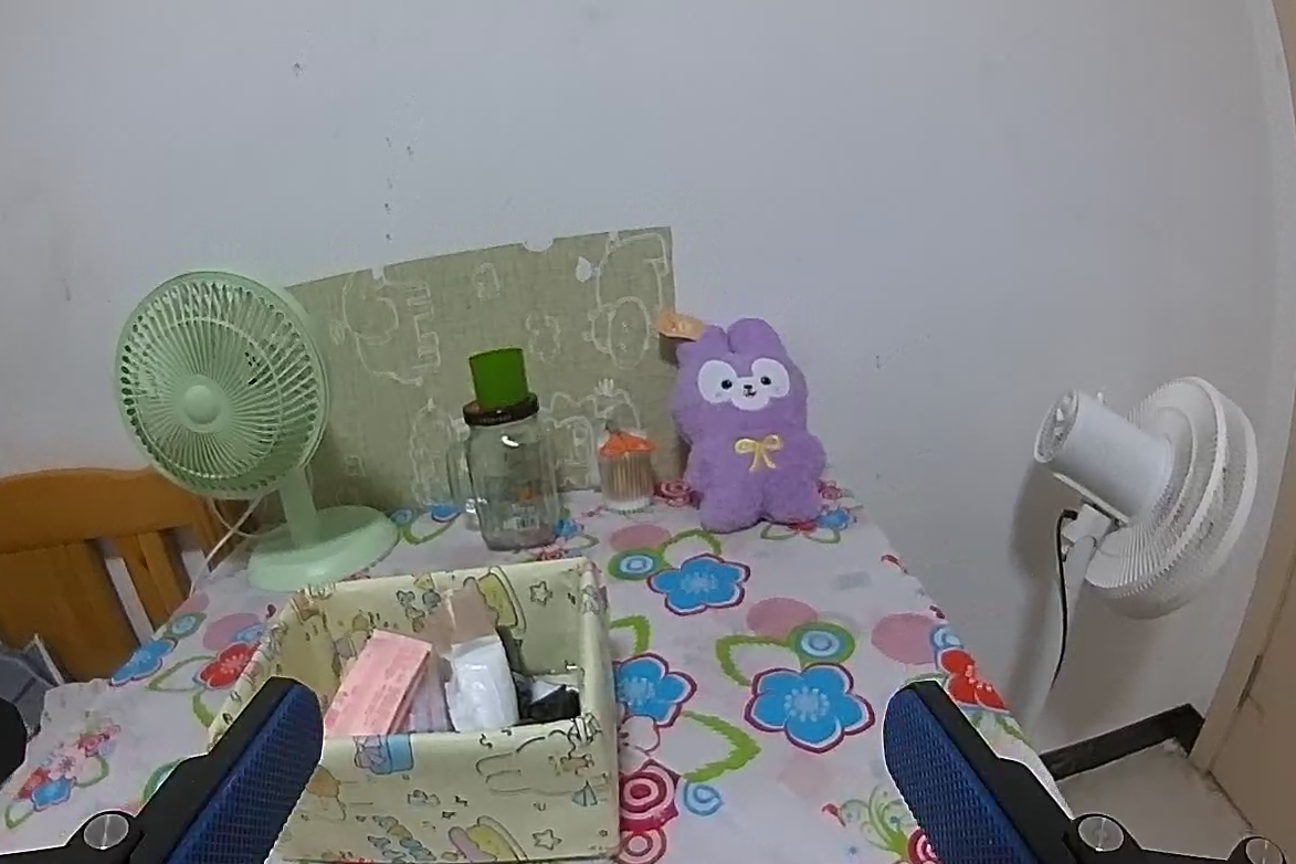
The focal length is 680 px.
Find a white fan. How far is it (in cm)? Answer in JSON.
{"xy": [1149, 492], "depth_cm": 56.2}
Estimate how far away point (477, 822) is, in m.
0.292
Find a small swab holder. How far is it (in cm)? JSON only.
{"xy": [627, 475], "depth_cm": 68.7}
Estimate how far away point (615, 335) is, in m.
0.719
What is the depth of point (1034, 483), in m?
0.775
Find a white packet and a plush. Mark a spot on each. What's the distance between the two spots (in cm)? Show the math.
White packet: pixel (481, 691), depth ≈ 34.6 cm
Plush: pixel (751, 425), depth ≈ 62.3 cm
Gap across the image ≈ 26.3 cm
Depth gap = 62.3 - 34.6 = 27.7 cm
Straight-line distance = √(gap across the image² + depth gap²) = √(26.3² + 27.7²) = 38.2 cm
